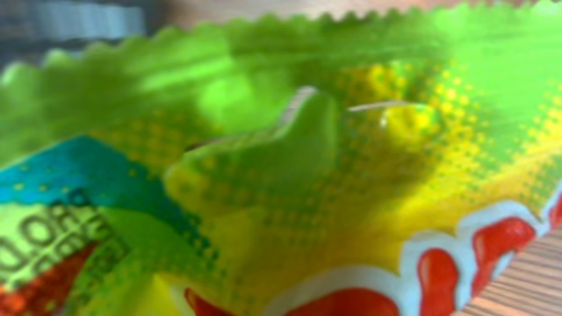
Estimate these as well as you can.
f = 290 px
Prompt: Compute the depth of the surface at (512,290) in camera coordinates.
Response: 23.5 centimeters

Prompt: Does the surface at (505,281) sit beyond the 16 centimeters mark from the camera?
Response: Yes

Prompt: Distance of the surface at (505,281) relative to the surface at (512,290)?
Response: 0.9 centimeters

